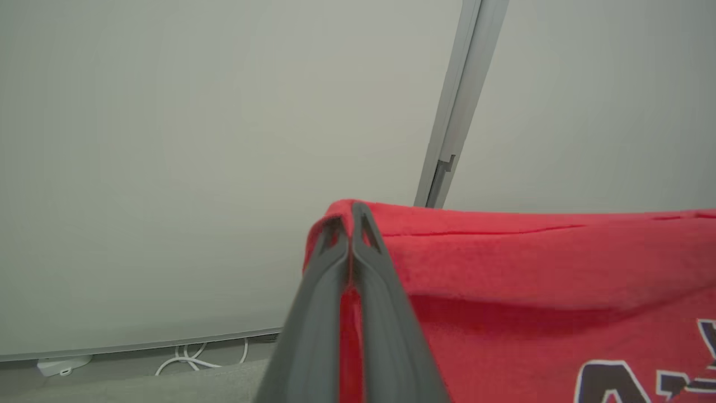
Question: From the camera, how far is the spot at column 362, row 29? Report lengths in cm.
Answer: 36.9 centimeters.

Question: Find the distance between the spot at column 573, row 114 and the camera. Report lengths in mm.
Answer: 494 millimeters.

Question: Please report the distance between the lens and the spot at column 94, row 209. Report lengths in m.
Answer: 0.414 meters.

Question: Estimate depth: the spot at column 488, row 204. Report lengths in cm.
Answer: 56.2 centimeters.

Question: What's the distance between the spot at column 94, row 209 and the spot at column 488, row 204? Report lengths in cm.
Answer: 69.6 centimeters.

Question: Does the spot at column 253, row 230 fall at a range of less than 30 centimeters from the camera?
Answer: No.

